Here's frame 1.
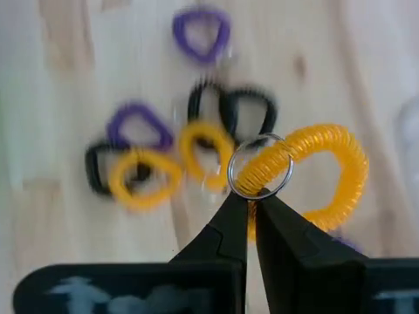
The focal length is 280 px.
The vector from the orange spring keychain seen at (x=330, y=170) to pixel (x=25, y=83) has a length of 27.1 centimeters.
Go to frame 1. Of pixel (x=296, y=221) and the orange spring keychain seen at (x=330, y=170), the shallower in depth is pixel (x=296, y=221).
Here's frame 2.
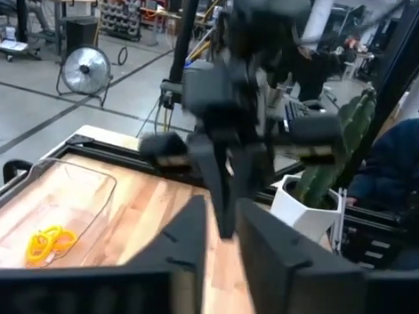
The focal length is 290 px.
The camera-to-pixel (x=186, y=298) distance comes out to 5.1 centimeters.
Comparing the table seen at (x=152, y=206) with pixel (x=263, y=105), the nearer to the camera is pixel (x=263, y=105).
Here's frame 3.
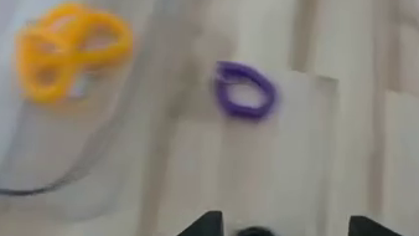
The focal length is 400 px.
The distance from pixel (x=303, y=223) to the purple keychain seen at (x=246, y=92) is 12.0 centimeters.
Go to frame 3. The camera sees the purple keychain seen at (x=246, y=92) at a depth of 34.6 centimeters.
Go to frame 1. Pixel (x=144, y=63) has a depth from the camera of 24.8 centimeters.
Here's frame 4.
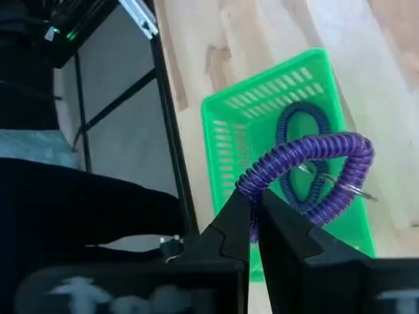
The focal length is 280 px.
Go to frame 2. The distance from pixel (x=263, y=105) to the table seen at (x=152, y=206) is 51.8 centimeters.
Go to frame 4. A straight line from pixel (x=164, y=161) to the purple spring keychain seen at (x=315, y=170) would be 133.7 centimeters long.
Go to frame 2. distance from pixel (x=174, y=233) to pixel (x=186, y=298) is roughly 2.5 centimeters
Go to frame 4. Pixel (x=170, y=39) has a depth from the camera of 37.8 centimeters.
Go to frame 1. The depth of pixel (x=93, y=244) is 23.7 centimeters.
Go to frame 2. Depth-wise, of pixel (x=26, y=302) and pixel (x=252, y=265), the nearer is pixel (x=26, y=302).
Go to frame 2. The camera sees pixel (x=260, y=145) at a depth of 26.3 centimeters.
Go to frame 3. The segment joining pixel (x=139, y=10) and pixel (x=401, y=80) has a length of 24.7 centimeters.
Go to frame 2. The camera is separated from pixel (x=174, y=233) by 7.5 centimeters.
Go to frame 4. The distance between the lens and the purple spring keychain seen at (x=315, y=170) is 23.4 centimeters.
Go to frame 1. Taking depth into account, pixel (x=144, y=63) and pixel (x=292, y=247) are 22.4 centimeters apart.
